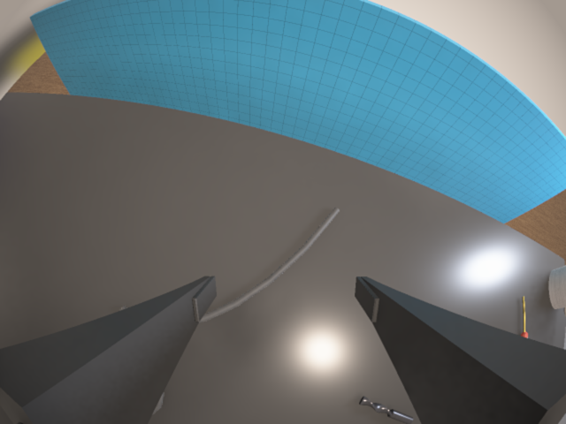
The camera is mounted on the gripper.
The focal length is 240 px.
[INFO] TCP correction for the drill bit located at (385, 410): right: 0.10 metres / down: 0.17 metres
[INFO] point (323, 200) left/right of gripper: right
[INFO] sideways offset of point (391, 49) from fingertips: right: 0.17 metres
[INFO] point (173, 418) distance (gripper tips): 0.20 metres
